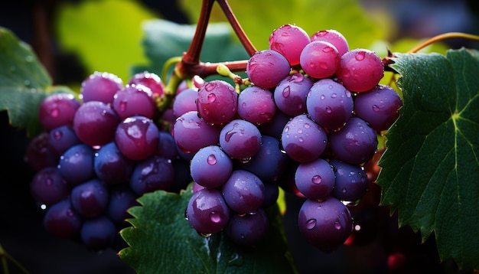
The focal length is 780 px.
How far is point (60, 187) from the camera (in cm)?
32.1
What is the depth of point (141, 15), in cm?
54.8
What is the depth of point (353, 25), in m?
0.487
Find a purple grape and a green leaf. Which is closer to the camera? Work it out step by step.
Purple grape: at (324, 223), depth ≈ 26.3 cm
Green leaf: at (180, 40), depth ≈ 42.0 cm
Depths: 26.3 < 42.0
Answer: purple grape
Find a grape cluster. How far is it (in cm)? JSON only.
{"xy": [287, 137], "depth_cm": 26.3}
